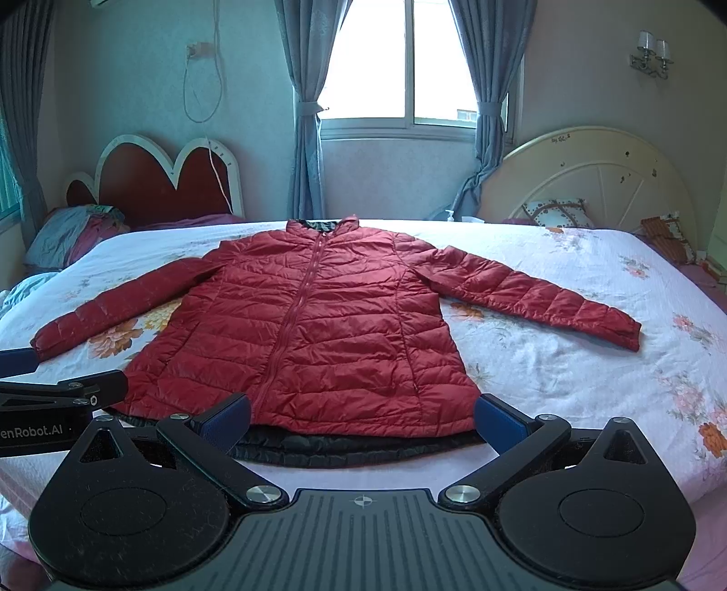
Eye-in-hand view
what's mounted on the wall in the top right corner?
a wall lamp with two shades
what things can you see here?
red jacket, beds, headboards, pillows, curtains, window, wall lamp, robot grippers
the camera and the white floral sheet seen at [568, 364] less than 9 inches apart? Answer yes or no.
No
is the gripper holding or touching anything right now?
it doesn't look like it's holding anything, its jaws are open and empty.
